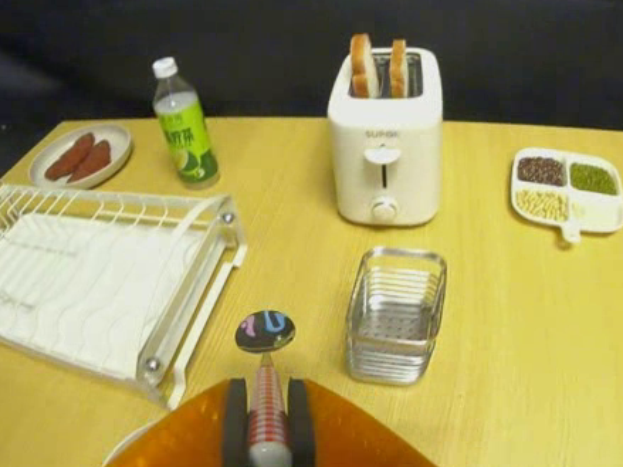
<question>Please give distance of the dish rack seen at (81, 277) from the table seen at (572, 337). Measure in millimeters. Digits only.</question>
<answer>540</answer>
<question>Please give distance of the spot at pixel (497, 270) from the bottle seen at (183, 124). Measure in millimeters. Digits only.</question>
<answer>429</answer>
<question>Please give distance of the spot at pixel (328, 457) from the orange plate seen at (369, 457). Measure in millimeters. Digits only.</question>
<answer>10</answer>
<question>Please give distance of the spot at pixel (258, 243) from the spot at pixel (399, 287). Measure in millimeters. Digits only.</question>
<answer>195</answer>
